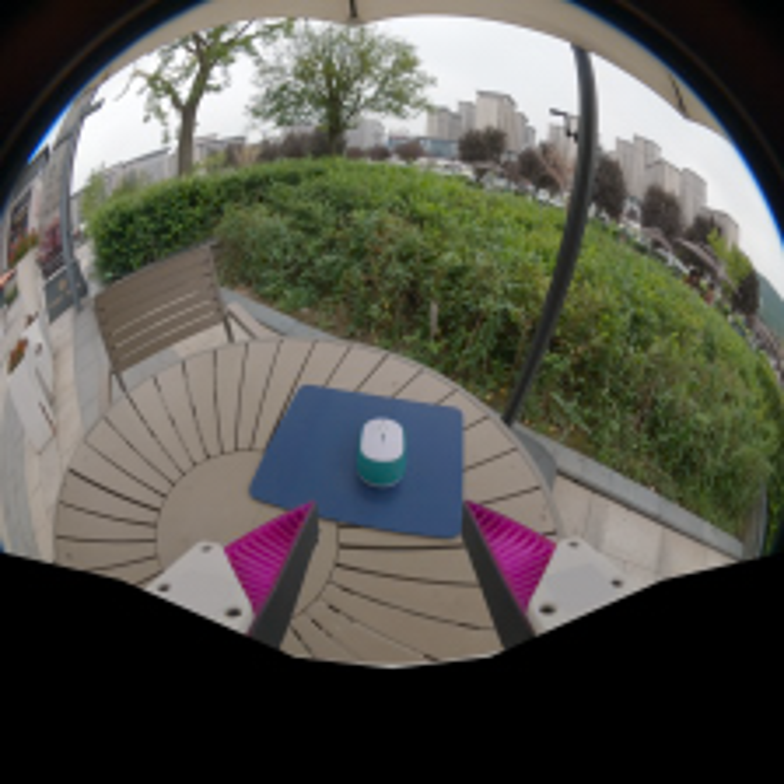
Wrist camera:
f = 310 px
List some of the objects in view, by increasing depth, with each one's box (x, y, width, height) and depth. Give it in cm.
- teal and white mouse: [357, 420, 49, 66]; 35.9 cm
- blue mouse pad: [252, 385, 210, 154]; 37.5 cm
- black metal pole: [504, 46, 94, 381]; 58.5 cm
- brown slatted chair: [94, 245, 140, 154]; 77.0 cm

